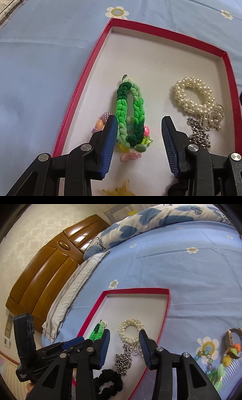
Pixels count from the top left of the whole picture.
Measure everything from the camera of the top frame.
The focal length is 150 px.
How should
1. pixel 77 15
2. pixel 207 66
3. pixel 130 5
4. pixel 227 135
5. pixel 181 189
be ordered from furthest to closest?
pixel 130 5, pixel 77 15, pixel 207 66, pixel 227 135, pixel 181 189

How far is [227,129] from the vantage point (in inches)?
6.54

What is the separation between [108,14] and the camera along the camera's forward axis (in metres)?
0.247

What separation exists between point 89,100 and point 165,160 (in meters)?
0.115

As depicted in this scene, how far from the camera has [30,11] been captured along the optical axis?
250mm

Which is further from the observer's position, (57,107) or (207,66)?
(207,66)

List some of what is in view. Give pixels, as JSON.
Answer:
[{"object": "silver chain", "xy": [201, 135]}, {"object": "green braided bracelet", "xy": [130, 114]}, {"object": "red-rimmed box", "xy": [96, 59]}, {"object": "pearl bracelet", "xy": [191, 96]}]

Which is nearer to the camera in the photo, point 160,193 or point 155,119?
point 160,193

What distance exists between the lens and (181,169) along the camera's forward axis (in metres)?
0.065

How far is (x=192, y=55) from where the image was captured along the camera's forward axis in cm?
22.0

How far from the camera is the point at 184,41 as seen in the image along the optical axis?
213 mm

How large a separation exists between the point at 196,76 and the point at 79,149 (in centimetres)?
19.6

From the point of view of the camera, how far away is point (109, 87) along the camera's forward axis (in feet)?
0.617

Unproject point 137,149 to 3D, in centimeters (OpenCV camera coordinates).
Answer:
(1.5, 5.2, 14.1)

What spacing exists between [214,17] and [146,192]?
39.1 cm

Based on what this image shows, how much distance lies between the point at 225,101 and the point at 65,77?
0.239 metres

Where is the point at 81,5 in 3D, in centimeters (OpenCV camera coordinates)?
(-8.9, -19.0, 25.7)

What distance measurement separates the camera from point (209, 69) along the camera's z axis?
0.694ft
